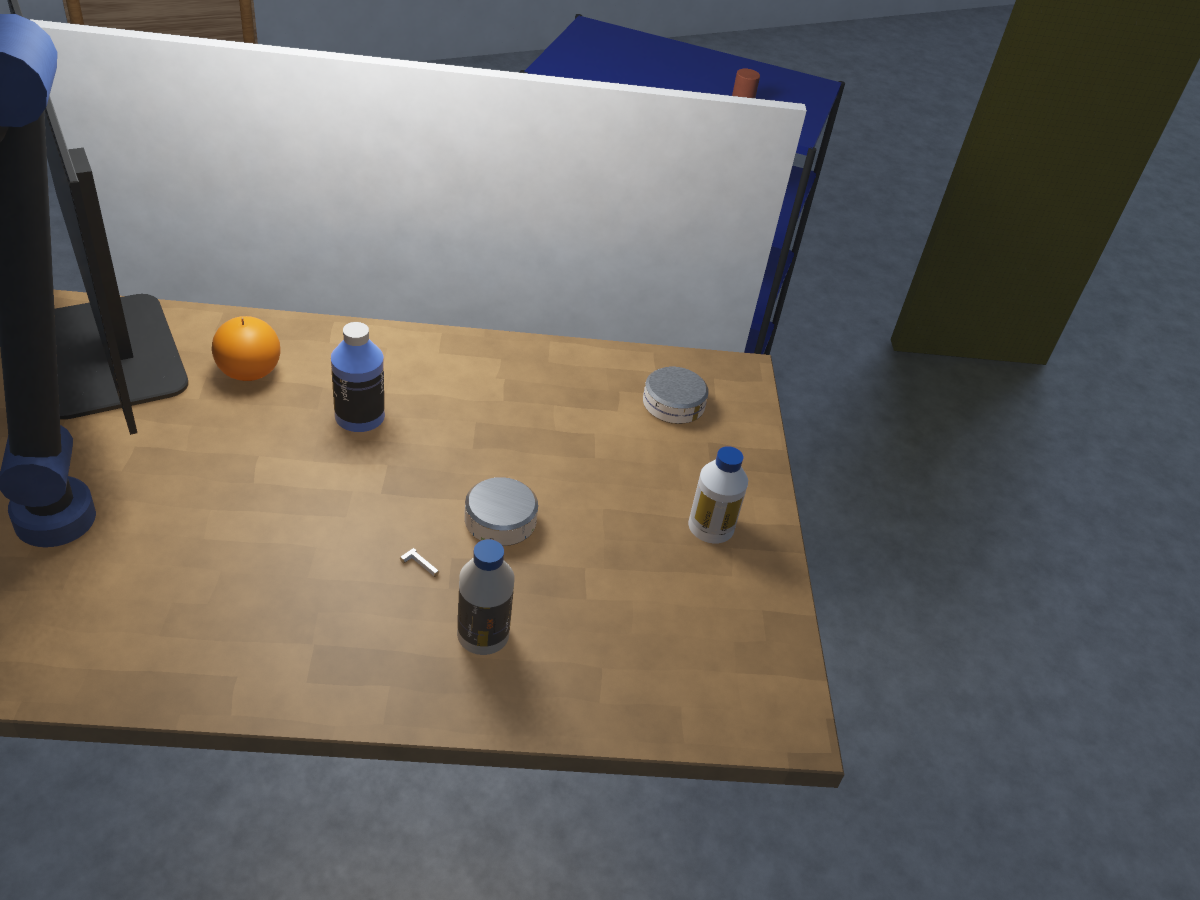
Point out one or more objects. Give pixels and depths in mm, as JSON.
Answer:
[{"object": "can", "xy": [501, 511], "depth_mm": 1280}, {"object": "bottle", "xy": [358, 380], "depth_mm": 1340}]

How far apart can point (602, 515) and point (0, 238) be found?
696 mm

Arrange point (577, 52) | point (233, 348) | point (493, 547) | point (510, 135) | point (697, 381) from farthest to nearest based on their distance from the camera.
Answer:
point (577, 52), point (510, 135), point (697, 381), point (233, 348), point (493, 547)

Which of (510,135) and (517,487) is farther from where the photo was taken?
(510,135)

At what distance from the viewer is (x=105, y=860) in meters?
1.921

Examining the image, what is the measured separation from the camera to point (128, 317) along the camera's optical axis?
4.896 feet

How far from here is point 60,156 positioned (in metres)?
1.052

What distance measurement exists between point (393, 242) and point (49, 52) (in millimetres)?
819

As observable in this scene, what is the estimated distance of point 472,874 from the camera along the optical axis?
6.486 ft

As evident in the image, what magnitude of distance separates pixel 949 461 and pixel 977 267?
0.556 m

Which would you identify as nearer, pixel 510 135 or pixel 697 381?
pixel 697 381

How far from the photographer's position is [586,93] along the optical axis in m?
1.547

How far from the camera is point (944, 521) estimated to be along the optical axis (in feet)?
9.064

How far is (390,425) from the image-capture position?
1413 mm

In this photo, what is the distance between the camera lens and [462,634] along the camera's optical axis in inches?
45.95

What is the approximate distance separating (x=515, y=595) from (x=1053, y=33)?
6.940ft

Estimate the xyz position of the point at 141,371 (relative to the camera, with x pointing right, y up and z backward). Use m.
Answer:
(-0.585, 0.100, -1.418)

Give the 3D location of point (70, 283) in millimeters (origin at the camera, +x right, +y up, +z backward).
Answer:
(-1451, 456, -3048)
